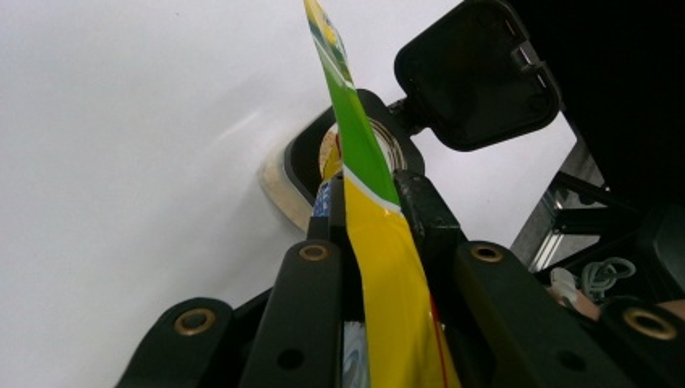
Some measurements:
the bag seen at x=380, y=267 z-depth - 3.0 in
depth order the spot at x=482, y=206 vs the spot at x=395, y=141 - farther - the spot at x=482, y=206
depth reading for the spot at x=186, y=254 - 9.2 in
camera range to the spot at x=181, y=37 - 9.5 in
the spot at x=188, y=117 distance to camera - 9.4 in
distant one of the spot at x=262, y=44, the spot at x=104, y=257 - the spot at x=262, y=44
